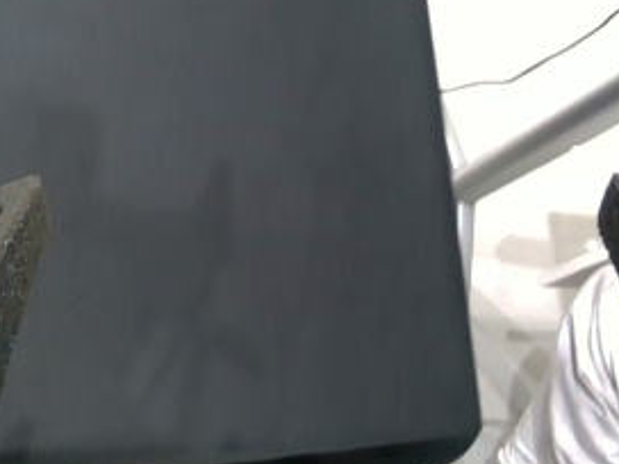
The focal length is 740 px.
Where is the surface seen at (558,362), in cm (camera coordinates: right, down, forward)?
(28.7, 15.2, 87.7)

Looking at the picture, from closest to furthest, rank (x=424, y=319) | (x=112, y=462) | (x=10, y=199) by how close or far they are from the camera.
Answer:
1. (x=10, y=199)
2. (x=112, y=462)
3. (x=424, y=319)

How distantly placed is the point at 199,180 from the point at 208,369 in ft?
0.320

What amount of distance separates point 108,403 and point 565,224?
125.0 cm

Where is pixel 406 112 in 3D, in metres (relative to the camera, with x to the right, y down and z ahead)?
(0.056, -0.071, 0.445)

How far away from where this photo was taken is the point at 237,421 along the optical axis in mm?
357

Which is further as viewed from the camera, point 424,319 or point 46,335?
point 424,319

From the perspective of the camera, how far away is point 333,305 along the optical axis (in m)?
0.393

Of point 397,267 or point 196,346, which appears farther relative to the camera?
point 397,267

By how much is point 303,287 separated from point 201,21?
6.26 inches

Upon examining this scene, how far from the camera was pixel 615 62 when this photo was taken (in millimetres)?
863

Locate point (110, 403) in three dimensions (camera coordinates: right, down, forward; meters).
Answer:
(-0.092, 0.080, 0.336)

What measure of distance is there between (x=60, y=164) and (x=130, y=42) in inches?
3.17

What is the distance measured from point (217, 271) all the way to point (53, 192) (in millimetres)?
90

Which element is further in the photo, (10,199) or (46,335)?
(46,335)

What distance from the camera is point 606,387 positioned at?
81.6cm

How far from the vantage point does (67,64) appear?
14.68 inches

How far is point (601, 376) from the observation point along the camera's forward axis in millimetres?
818

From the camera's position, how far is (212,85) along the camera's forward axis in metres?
0.401

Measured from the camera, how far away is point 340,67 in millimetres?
436

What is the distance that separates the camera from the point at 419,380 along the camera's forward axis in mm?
399

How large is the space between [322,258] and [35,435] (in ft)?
0.552

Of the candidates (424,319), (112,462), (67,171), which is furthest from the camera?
(424,319)
